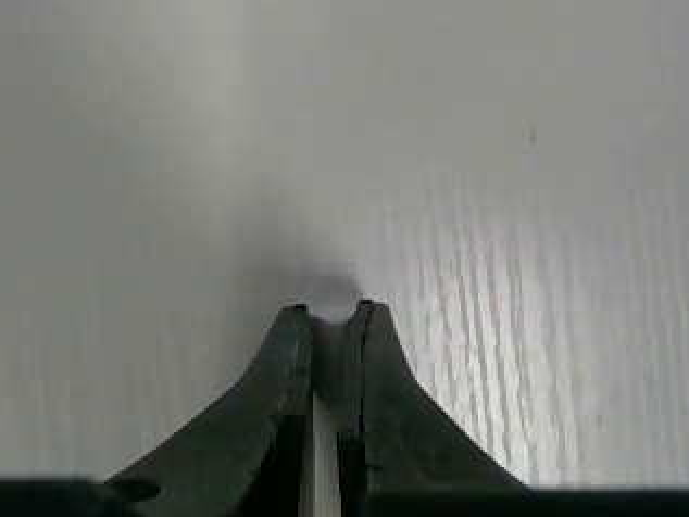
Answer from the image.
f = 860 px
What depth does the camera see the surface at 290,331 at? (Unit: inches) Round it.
5 inches
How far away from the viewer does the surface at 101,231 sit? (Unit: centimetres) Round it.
14 centimetres
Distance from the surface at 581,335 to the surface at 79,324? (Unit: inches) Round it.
4 inches
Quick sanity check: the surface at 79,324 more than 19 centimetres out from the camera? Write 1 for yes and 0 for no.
0
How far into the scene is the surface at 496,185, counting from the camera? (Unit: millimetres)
154 millimetres
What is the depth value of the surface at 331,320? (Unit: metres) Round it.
0.15 metres
